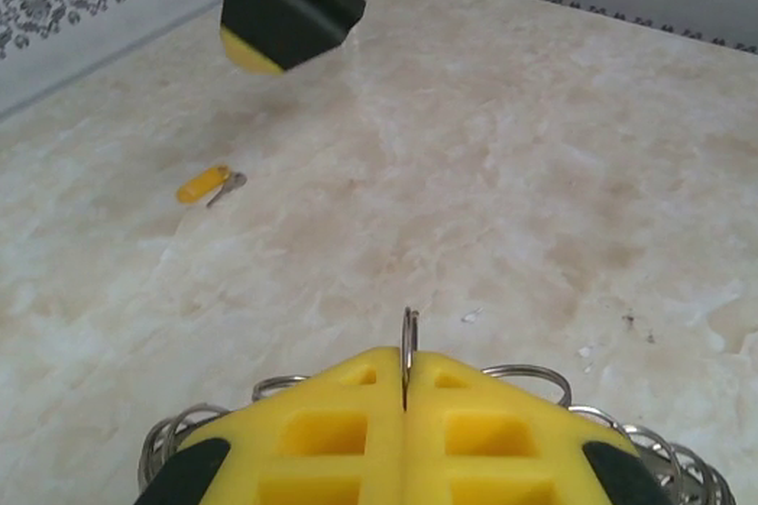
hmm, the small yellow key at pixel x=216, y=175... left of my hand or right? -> I'd say left.
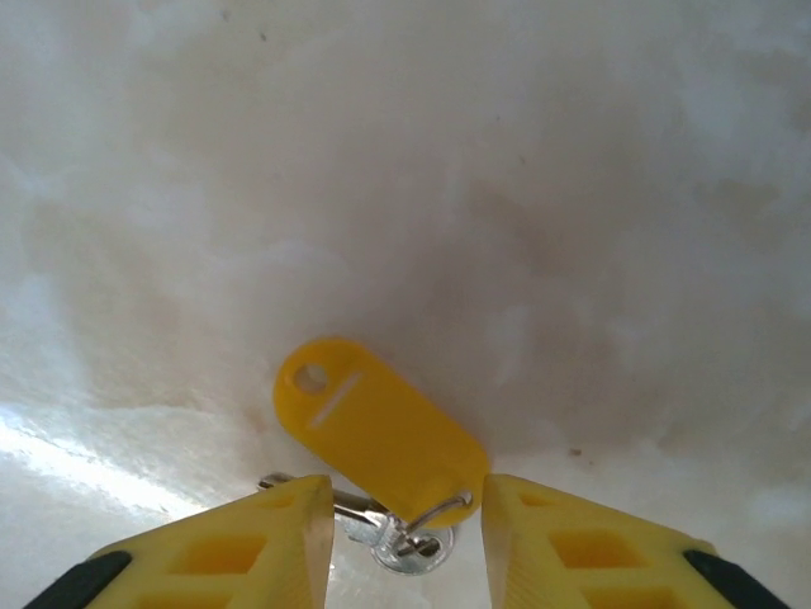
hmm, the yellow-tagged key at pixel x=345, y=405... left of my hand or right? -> I'd say left.
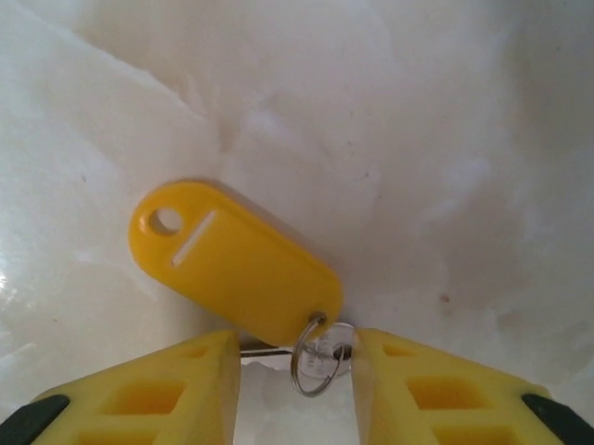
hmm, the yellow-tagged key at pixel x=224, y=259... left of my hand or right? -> I'd say left.
